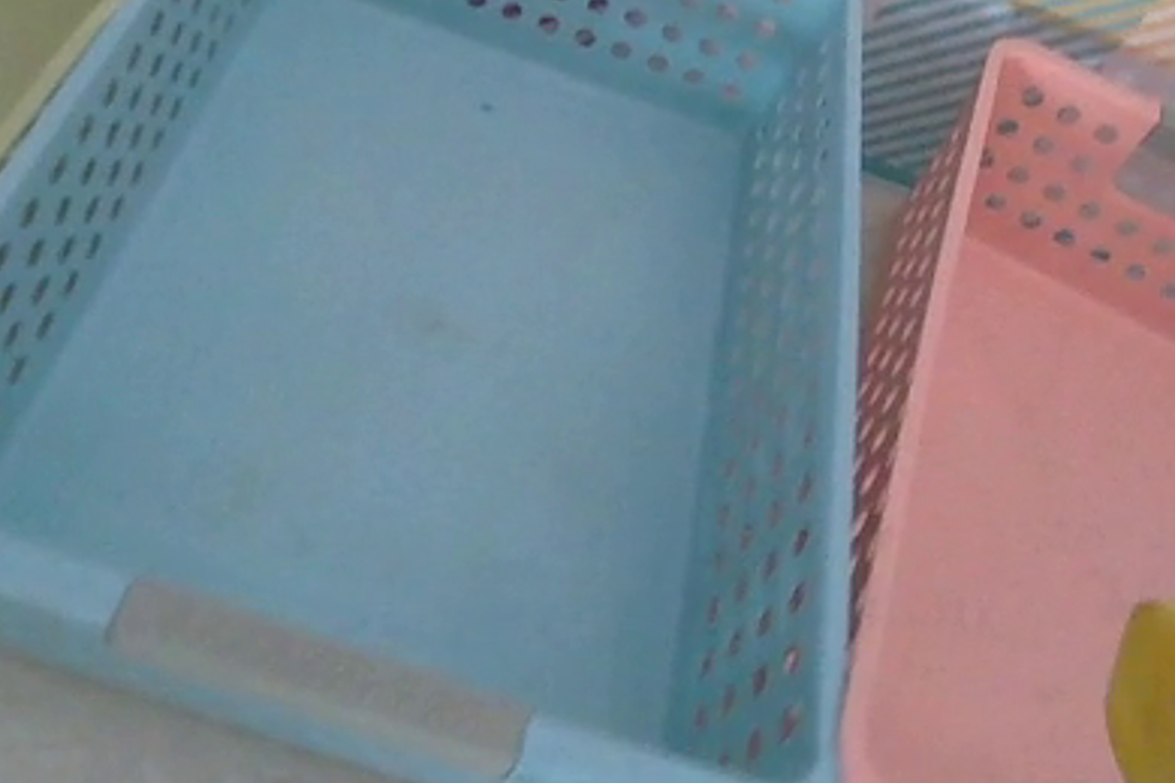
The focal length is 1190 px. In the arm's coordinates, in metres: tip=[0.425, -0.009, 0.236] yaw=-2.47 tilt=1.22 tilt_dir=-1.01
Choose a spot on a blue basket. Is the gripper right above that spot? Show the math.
Blue basket: pixel (378, 368)
Going straight down, the gripper lands: below the picture
Error right in the picture ≈ 0.021 m
Error up in the picture ≈ 0.172 m
Picture right, in the arm's axes = (cos(yaw), sin(yaw)) = (cos(-2.47), sin(-2.47)) = (-0.783, -0.622)
Picture up, in the arm's axes = (-sin(yaw), cos(yaw)) = (0.622, -0.783)
Move = error right × picture right + error up × picture up = 0.021 × (-0.783, -0.622) + 0.172 × (0.622, -0.783) = (0.091, -0.148) m
Target = tip + move = (0.425, -0.009) + (0.091, -0.148) = (0.516, -0.157) m
Length of the move = √(0.091² + (-0.148)²) = 0.174 m
Lined up (within 0.02 m)? 0.174 ≥ 0.02, so no
